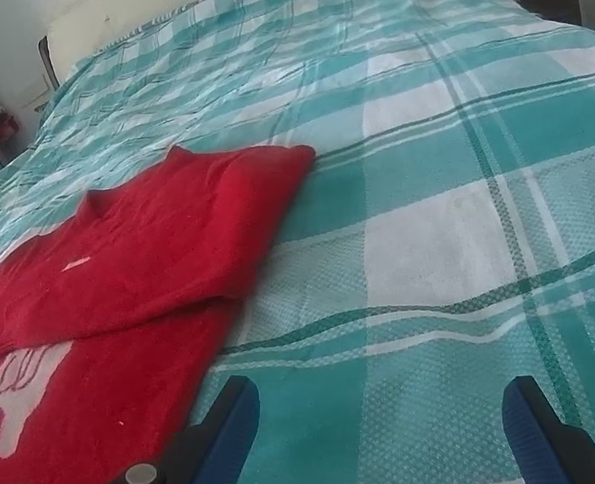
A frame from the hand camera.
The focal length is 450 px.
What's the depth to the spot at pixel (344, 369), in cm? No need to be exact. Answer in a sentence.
The camera is separated from the spot at pixel (344, 369) by 19cm.
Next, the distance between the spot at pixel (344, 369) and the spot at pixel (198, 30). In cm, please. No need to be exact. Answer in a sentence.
The segment joining the spot at pixel (344, 369) and the spot at pixel (198, 30) has a length of 143cm.
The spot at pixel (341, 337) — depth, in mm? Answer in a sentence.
The camera is separated from the spot at pixel (341, 337) by 206mm.
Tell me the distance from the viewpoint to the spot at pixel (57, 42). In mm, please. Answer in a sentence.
The range from the camera to the spot at pixel (57, 42) is 1684mm.
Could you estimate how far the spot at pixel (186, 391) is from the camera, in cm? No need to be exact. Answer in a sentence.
Seen from the camera, the spot at pixel (186, 391) lies at a depth of 21cm.
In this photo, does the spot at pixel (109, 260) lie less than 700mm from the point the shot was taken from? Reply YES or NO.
YES
